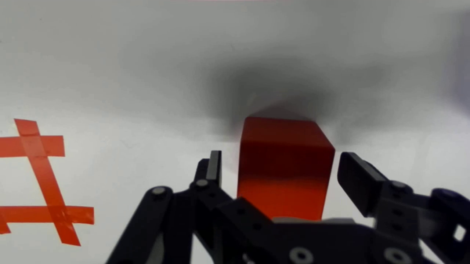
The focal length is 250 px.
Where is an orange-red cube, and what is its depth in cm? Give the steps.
Position in the image: (286, 198)
Edge pixels: (238, 165), (331, 172)
Size in pixels = √((331 - 238)² + (172 - 165)²) = 93 px
Actual size ≈ 5.0 cm
Distance = focal length · actual size / size in pixels = 250 · 5.0 / 93 = 13.4 cm
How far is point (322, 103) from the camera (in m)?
0.172
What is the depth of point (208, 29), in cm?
16.3
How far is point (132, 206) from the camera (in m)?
0.216
